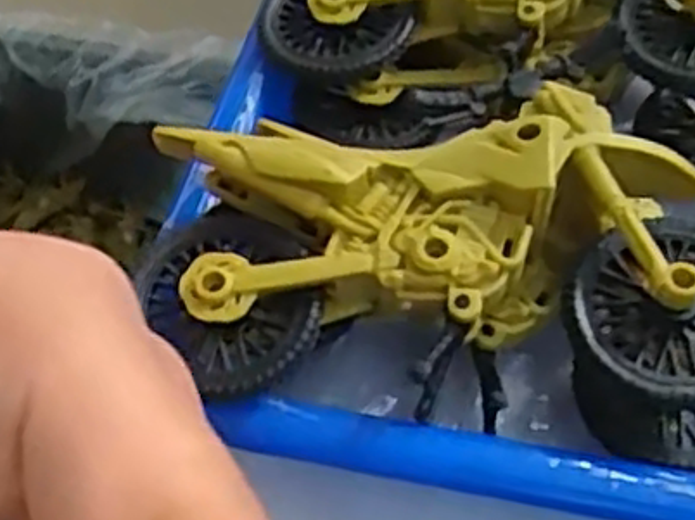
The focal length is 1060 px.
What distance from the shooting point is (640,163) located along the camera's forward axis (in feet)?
0.68

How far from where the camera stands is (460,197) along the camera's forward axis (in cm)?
20.3

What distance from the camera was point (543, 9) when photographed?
0.24 m

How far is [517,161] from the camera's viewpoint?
201 millimetres

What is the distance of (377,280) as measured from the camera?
19.7cm

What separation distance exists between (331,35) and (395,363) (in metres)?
0.08

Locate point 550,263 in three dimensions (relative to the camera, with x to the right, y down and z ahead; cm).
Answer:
(4.2, 0.1, 22.2)

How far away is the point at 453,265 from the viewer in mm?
195

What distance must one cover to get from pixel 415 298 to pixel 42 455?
4.18 inches

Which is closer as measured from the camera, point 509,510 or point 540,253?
point 509,510

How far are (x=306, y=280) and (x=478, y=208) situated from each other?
3.5 cm

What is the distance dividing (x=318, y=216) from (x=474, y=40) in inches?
3.16

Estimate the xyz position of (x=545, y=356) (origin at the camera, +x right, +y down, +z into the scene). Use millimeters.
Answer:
(43, 21, 229)

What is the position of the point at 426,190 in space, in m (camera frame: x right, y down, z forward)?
(0.015, -0.013, 0.205)

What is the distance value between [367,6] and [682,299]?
0.352ft

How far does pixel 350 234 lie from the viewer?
203 millimetres

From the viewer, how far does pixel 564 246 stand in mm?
218

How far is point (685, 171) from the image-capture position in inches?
8.19

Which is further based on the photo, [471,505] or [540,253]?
[540,253]

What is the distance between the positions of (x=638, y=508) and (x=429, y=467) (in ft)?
0.12
